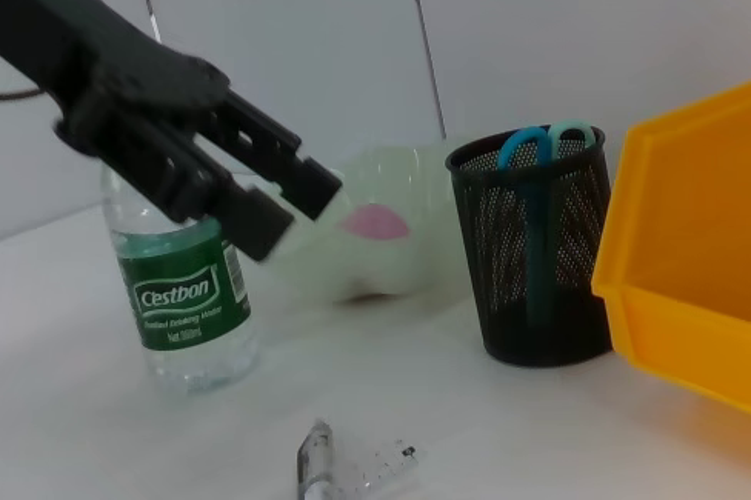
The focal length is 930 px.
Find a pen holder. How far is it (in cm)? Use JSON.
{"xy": [533, 219], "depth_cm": 44.6}
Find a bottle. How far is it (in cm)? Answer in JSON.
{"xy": [180, 270], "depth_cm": 48.9}
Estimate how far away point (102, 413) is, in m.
0.505
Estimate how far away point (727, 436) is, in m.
0.383
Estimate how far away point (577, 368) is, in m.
0.458
